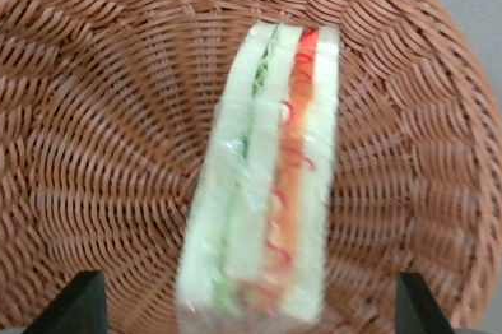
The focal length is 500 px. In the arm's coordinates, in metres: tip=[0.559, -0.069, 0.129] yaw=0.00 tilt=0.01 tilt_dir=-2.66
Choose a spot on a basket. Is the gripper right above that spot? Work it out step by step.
Basket: at (46, 128)
Going straight down, the gripper lands at: (256, 265)
Error right in the picture ≈ -0.126 m
Error up in the picture ≈ 0.029 m
Picture right, in the arm's axes = (cos(yaw), sin(yaw)) = (cos(0.00), sin(0.00)) = (1.000, 0.000)
Picture up, in the arm's axes = (-sin(yaw), cos(yaw)) = (0.000, 1.000)
Move = error right × picture right + error up × picture up = -0.126 × (1.000, 0.000) + 0.029 × (0.000, 1.000) = (-0.126, 0.029) m
Goal = tip + move = (0.559, -0.069) + (-0.126, 0.029) = (0.433, -0.040) m
Distance to move = √((-0.126)² + 0.029²) = 0.129 m
Lined up (within 0.02 m)? 0.129 ≥ 0.02, so no
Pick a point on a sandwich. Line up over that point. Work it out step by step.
Sandwich: at (264, 180)
Going straight down, the gripper lands at: (256, 265)
Error right in the picture ≈ 0.001 m
Error up in the picture ≈ 0.023 m
Picture right, in the arm's axes = (cos(yaw), sin(yaw)) = (cos(0.00), sin(0.00)) = (1.000, 0.000)
Picture up, in the arm's axes = (-sin(yaw), cos(yaw)) = (0.000, 1.000)
Move = error right × picture right + error up × picture up = 0.001 × (1.000, 0.000) + 0.023 × (0.000, 1.000) = (0.001, 0.023) m
Goal = tip + move = (0.559, -0.069) + (0.001, 0.023) = (0.560, -0.046) m
Distance to move = √(0.001² + 0.023²) = 0.023 m
Lined up already (within 0.02 m)? 0.023 ≥ 0.02, so no
